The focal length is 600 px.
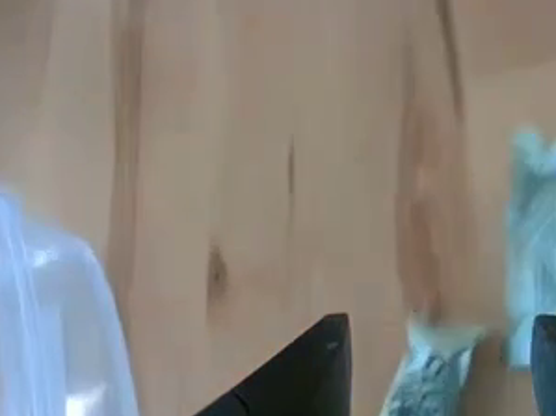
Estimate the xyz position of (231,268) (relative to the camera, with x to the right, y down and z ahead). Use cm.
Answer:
(-1.3, 1.9, 19.1)

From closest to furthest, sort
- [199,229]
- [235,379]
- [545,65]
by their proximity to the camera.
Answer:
[545,65]
[235,379]
[199,229]

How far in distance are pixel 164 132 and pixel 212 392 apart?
9.5 cm

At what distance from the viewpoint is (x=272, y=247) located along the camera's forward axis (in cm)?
18.5

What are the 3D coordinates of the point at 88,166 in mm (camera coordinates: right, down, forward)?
(-69, -15, 243)

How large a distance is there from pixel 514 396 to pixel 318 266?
0.066 metres

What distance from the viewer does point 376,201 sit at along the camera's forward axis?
170mm

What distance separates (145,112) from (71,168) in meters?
0.038

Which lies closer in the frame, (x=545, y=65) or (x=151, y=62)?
(x=545, y=65)

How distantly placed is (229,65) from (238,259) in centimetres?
7.1

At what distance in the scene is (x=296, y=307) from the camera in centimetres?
17.4

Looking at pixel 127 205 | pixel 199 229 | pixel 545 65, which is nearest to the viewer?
pixel 545 65

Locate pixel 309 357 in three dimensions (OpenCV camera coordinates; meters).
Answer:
(0.005, 0.021, 0.085)

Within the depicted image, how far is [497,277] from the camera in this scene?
0.144 metres

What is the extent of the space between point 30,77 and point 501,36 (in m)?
0.203

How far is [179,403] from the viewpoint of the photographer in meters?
0.186

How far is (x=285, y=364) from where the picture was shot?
84 millimetres

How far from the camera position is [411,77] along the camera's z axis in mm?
176

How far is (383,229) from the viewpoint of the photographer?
0.166 meters

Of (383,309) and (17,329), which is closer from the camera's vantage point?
(383,309)

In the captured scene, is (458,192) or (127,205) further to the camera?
(127,205)

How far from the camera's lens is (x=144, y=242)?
0.215 m

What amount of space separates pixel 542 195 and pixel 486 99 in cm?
3.7
